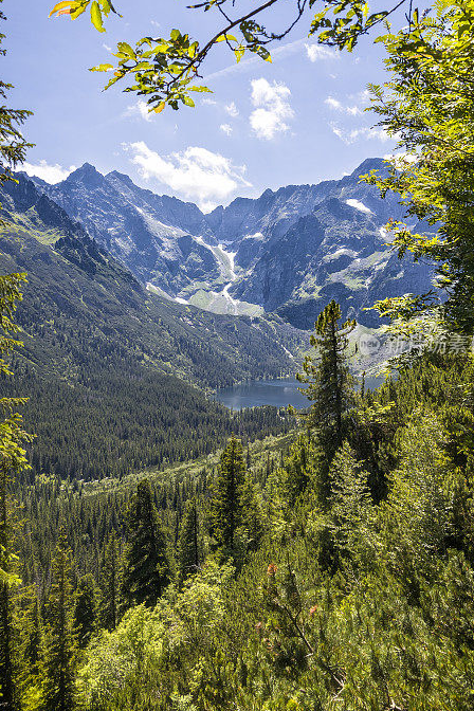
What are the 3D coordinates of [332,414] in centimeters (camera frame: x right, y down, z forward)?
(484, 293, 1782)

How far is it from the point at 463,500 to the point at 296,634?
14.4 ft

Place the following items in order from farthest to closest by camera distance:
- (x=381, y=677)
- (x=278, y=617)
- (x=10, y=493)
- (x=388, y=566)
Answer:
(x=10, y=493) > (x=388, y=566) > (x=278, y=617) > (x=381, y=677)

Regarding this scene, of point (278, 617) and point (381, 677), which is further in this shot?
point (278, 617)

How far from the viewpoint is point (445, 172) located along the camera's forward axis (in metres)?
5.95

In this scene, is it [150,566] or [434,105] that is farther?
[150,566]

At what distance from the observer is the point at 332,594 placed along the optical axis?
8.31m

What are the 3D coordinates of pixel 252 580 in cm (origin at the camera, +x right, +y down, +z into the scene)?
(52, 723, 1167)

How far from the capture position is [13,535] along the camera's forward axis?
857 centimetres

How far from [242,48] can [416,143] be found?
4.96 meters

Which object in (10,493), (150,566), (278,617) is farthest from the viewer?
(150,566)

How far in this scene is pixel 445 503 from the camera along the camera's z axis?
776 cm

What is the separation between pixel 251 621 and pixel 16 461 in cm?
664

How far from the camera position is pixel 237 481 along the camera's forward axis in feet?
88.6

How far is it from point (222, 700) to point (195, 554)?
31.9 meters

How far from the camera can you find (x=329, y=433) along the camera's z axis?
17639mm

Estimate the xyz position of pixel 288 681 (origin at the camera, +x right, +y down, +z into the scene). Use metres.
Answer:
(0.83, 5.22, 5.84)

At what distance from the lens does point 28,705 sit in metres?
14.6

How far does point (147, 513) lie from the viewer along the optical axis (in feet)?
96.2

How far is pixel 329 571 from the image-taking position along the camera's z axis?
10.6m

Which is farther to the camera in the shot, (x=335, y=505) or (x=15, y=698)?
(x=15, y=698)

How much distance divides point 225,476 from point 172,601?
8.50 metres

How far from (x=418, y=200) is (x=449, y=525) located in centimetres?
671
